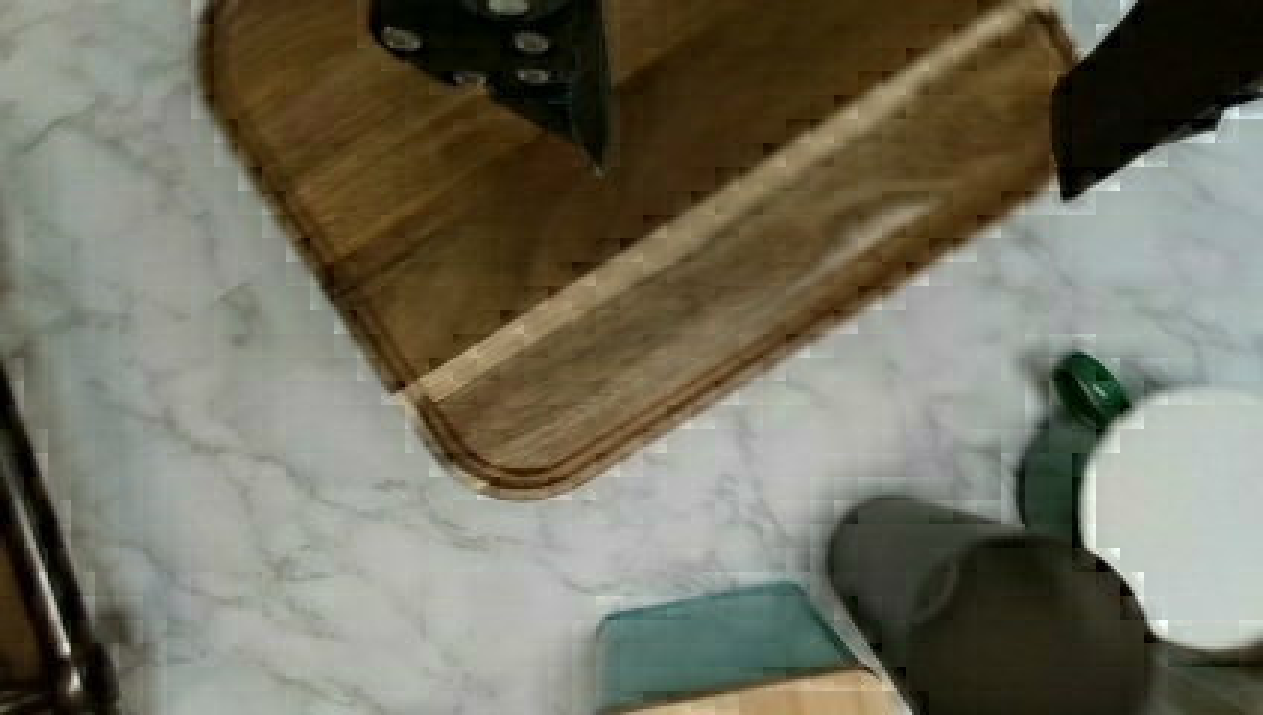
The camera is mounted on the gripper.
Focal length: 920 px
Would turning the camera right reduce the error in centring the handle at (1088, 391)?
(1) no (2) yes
(2) yes
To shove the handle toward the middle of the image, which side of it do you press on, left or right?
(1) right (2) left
(1) right
